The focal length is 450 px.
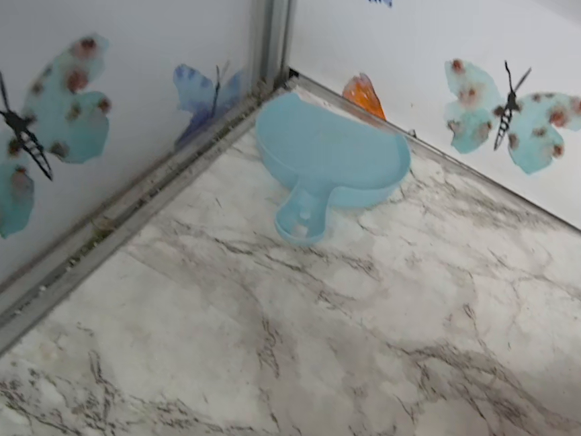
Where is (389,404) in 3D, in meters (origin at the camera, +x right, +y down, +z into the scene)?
(0.068, 0.117, 0.293)

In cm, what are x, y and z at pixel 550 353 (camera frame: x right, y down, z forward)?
(21.1, 10.3, 32.9)

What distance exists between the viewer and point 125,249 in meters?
0.348

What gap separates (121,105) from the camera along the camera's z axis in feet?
1.304

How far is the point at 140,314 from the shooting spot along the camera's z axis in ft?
1.044

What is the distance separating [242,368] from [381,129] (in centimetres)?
28.3

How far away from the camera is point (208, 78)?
0.474m

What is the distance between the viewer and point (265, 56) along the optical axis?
1.691 feet

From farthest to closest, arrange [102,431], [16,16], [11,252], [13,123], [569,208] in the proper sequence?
[569,208] > [11,252] > [13,123] > [16,16] > [102,431]

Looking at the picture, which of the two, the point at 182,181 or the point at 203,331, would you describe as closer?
the point at 203,331

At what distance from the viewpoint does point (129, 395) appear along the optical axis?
0.935 ft

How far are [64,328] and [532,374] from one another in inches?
12.73

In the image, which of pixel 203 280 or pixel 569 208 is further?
pixel 569 208

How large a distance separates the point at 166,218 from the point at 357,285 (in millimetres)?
153

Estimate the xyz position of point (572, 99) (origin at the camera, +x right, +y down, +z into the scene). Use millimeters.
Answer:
(266, -105, 384)

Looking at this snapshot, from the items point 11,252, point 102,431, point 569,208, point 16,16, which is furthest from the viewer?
point 569,208

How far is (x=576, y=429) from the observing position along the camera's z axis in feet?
0.958

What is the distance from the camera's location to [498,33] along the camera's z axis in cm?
39.3

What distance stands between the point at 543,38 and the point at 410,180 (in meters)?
0.170

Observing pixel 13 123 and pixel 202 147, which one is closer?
pixel 13 123

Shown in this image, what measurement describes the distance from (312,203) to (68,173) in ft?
0.601

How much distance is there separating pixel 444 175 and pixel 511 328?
0.549ft

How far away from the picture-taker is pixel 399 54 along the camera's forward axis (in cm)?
45.3
